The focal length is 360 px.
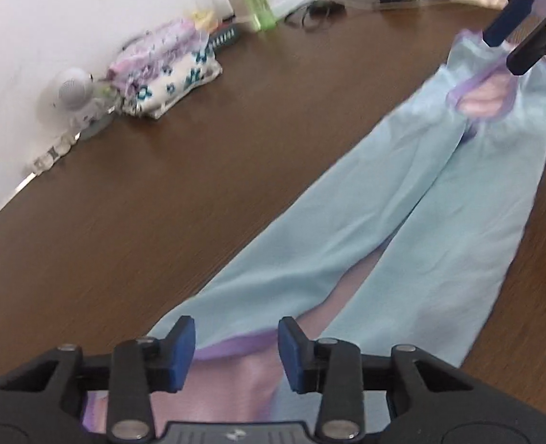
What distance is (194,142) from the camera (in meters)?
0.39

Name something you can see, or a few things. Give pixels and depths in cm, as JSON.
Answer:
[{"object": "garment", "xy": [405, 239], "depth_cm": 21.2}, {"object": "brown wooden table", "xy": [150, 181], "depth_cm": 36.9}, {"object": "green bottle", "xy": [260, 8], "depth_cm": 61.4}, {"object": "small white speaker", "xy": [70, 95], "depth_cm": 51.4}]

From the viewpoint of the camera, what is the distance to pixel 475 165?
0.23 metres

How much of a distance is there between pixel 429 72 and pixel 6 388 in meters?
0.42

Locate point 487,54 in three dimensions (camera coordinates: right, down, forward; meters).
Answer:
(0.238, -0.183, 0.306)

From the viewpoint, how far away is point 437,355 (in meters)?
0.16

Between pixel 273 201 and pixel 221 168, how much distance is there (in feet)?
0.28

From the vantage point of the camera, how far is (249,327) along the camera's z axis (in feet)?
0.66

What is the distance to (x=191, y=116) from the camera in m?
0.45

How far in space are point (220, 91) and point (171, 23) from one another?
0.15 m

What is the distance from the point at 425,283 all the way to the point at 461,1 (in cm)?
57.5

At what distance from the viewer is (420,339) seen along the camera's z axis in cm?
16.8

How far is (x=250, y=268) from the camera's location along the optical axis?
228 mm

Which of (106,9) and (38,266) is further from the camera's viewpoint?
(106,9)

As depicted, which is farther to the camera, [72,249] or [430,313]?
[72,249]

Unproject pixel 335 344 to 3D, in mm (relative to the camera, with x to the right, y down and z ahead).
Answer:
(20, 37, 103)

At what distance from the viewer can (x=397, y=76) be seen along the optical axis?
0.35 m

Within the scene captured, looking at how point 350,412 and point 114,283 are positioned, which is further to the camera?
point 114,283
